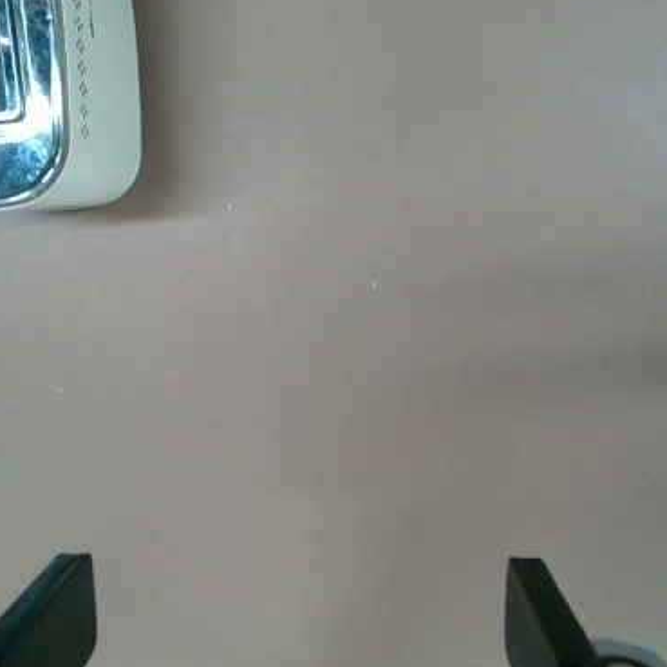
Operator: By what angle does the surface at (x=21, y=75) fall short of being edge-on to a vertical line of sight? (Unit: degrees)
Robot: ~83 deg
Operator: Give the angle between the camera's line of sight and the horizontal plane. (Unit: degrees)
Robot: ~79 deg
